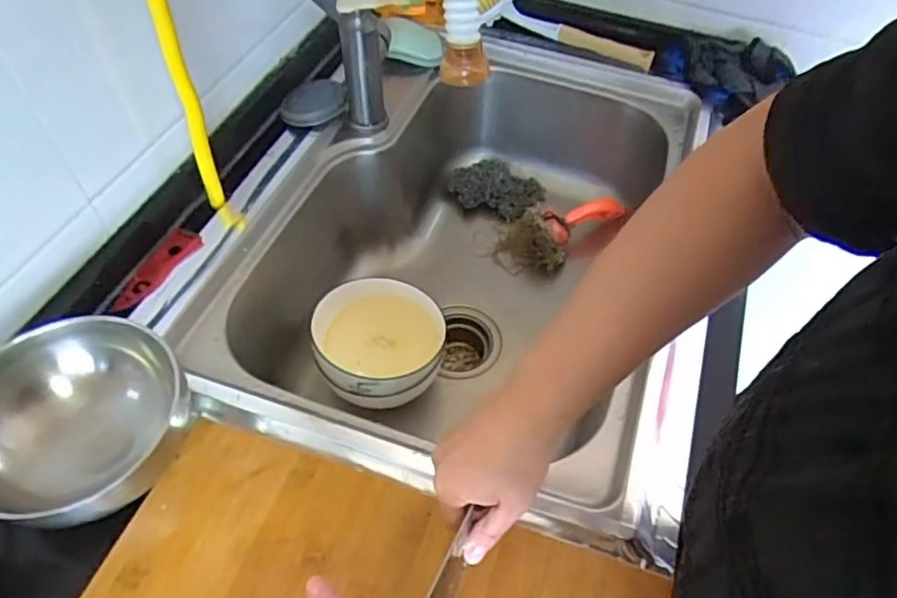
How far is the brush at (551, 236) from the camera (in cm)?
88.6
